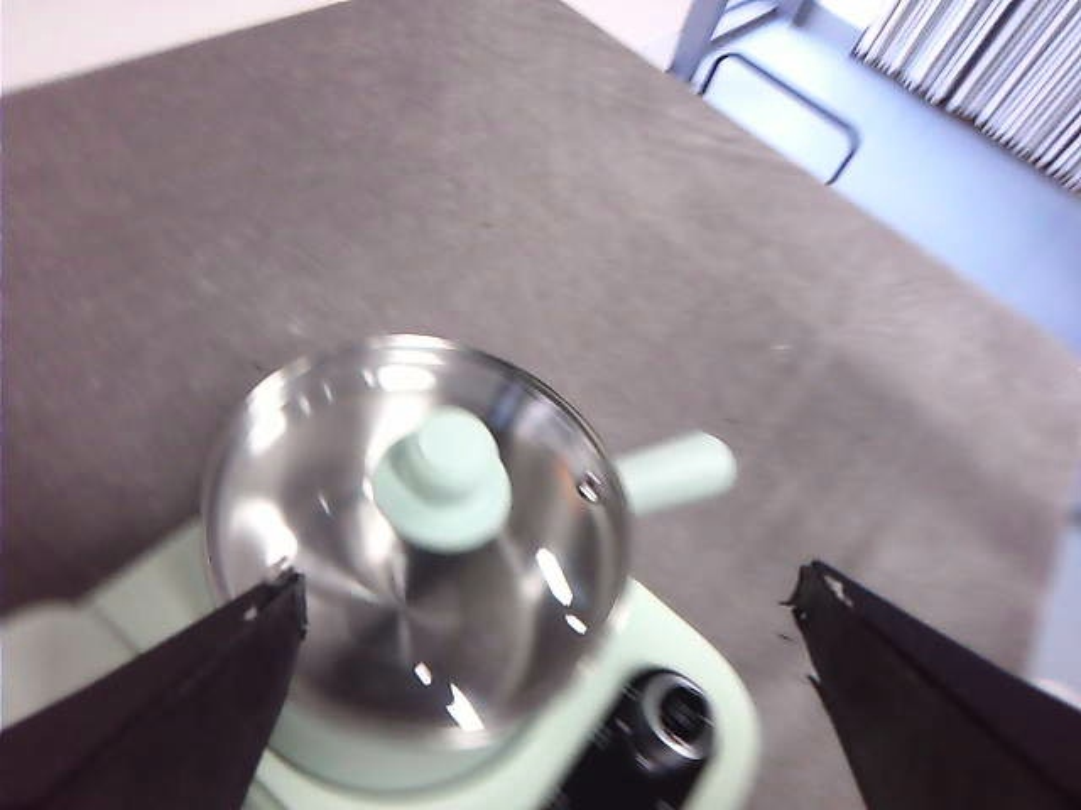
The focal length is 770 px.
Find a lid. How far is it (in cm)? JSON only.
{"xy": [445, 481], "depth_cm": 25.5}
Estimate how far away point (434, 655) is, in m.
0.263
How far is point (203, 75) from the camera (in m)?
0.614
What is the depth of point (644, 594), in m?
0.397
